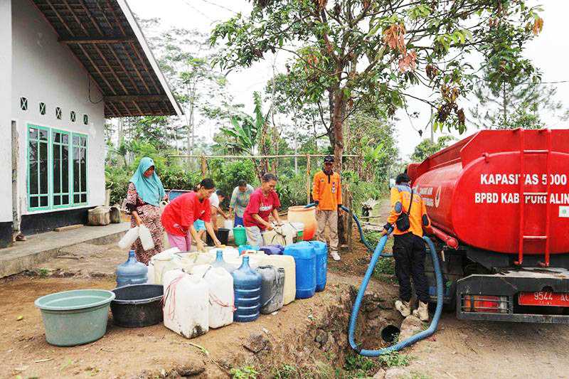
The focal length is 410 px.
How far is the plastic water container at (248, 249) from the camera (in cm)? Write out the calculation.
Endpoints: (238, 250), (259, 246)
True span ≈ 29.4 cm
Apparent span = √((259 − 238)² + (250 − 246)²) = 21 px
Depth = focal length × true span / apparent span = 410 × 29.4 / 21 = 574.0 cm
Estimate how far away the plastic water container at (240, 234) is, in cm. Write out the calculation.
Endpoints: (238, 225), (242, 245)
True span ≈ 35.8 cm
Apparent span = √((242 − 238)² + (245 − 225)²) = 20 px
Depth = focal length × true span / apparent span = 410 × 35.8 / 20 = 733.9 cm
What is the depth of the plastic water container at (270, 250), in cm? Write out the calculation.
Endpoints: (259, 249), (284, 249)
True span ≈ 35.6 cm
Apparent span = 284 − 259 = 25 px
Depth = focal length × true span / apparent span = 410 × 35.6 / 25 = 583.8 cm
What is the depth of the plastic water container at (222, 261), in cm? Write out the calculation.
Endpoints: (214, 259), (235, 268)
True span ≈ 25.3 cm
Apparent span = √((235 − 214)² + (268 − 259)²) = 23 px
Depth = focal length × true span / apparent span = 410 × 25.3 / 23 = 451.0 cm
